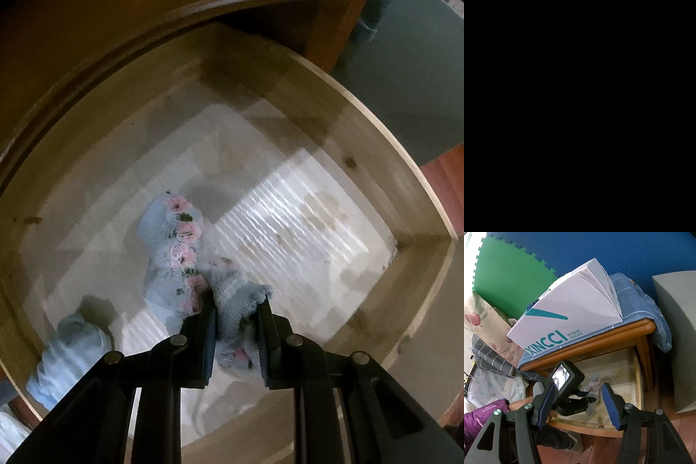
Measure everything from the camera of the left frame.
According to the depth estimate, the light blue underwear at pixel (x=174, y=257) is 115 mm from the camera.
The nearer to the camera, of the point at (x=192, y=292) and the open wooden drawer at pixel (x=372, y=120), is the point at (x=192, y=292).
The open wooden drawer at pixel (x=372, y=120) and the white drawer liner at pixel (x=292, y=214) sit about 107 mm from each other.
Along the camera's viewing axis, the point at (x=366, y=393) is 43 mm out.
